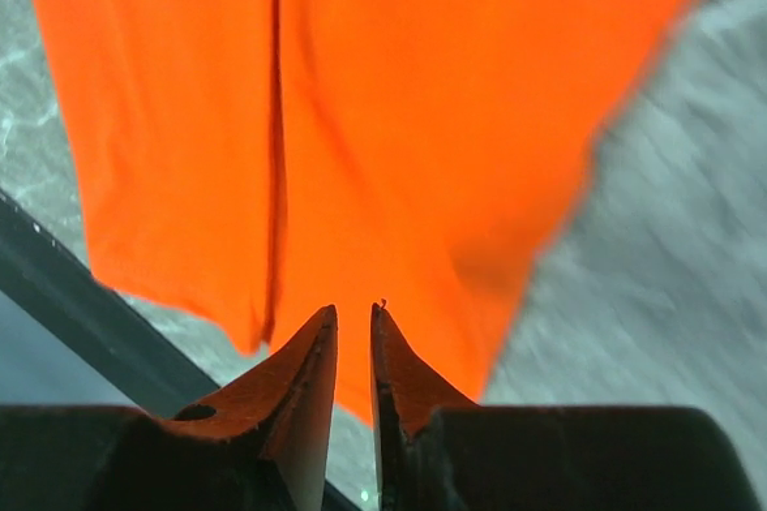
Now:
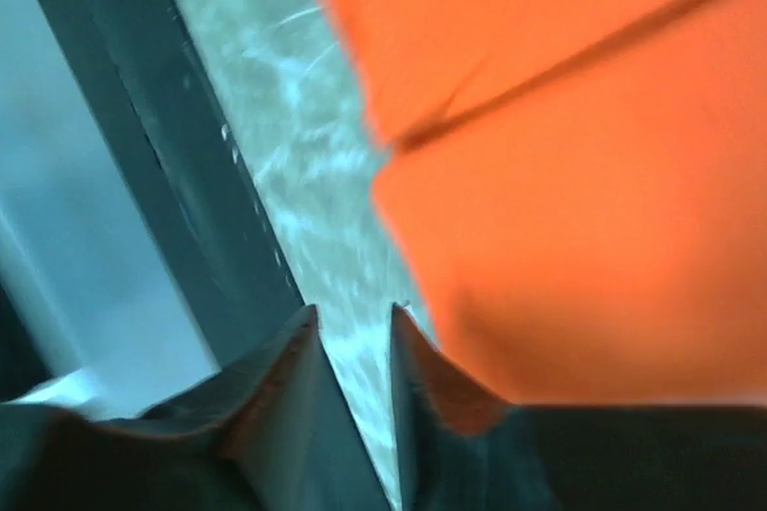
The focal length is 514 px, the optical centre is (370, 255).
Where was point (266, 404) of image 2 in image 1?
on the gripper
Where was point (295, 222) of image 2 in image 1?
[23, 190]
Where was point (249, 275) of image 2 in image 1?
[35, 255]
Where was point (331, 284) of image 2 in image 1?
[68, 223]
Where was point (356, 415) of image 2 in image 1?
[150, 320]
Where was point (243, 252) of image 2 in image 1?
[20, 238]
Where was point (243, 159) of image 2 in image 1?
out of view
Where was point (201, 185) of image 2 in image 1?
out of view
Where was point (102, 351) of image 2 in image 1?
hidden
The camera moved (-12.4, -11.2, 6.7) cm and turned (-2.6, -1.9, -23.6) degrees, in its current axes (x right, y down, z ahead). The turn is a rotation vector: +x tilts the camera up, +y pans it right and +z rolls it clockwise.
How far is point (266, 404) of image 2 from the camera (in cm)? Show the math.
Match in image 1: it moves with the camera, so can't triangulate
Depth by eye ~ 8.1 cm
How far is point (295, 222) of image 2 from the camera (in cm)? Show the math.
Match in image 1: (23, 190)
Lens distortion: small
Corrected for the turn = (23, 190) rotated by (2.6, 1.9, 23.6) degrees = (101, 39)
Shift in x = 101 - 295 = -194 px
Pixels from centre = 101 - 370 = -269 px
Depth = (focal length * move right - pixels from centre * move ahead) / shift = (514 * (-12.4) - (-269) * 6.7) / (-194) = (-6373.6 - (-1802.3)) / (-194) = -4571.3 / (-194) = 23.6 cm
